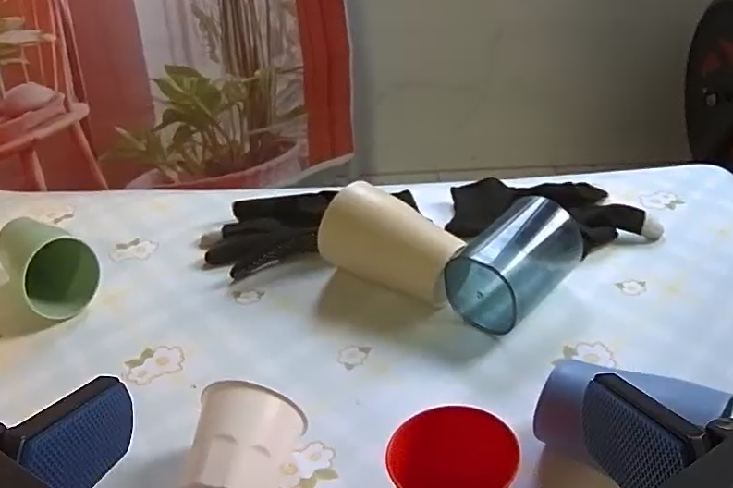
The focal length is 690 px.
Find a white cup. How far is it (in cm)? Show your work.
Location: (242, 452)
Edges: (192, 443), (286, 465)
Apparent size = √((286 − 192)² + (465 − 443)²) = 97 px
True size ≈ 5.3 cm
Distance = focal length × true size / apparent size = 690 × 5.3 / 97 = 37.7 cm
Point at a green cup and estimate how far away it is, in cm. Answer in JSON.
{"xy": [50, 267], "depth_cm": 54.0}
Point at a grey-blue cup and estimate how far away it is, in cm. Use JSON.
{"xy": [561, 406], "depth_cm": 36.3}
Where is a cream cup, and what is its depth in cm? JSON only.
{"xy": [381, 241], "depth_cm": 51.4}
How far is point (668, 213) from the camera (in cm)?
59.9
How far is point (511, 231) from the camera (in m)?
0.486
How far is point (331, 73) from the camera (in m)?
1.270
